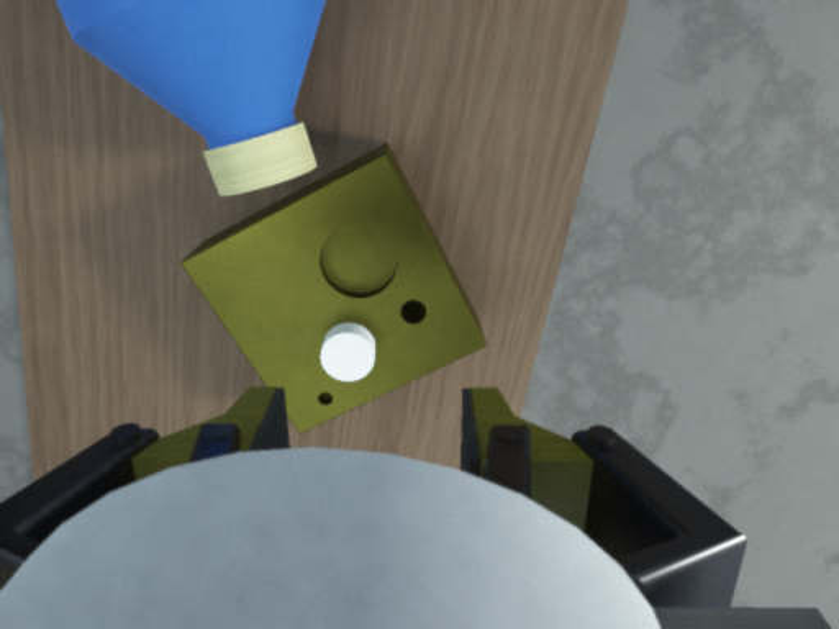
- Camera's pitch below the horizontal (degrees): 68°
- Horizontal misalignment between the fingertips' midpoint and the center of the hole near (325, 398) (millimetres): 47 mm
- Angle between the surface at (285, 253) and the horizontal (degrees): 0°
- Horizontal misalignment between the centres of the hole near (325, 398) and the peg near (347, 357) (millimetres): 23 mm
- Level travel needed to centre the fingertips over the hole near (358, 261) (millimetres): 13 mm
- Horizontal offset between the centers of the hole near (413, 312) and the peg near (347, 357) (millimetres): 26 mm
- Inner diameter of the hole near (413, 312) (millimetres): 9 mm
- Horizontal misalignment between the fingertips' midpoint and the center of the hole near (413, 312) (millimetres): 13 mm
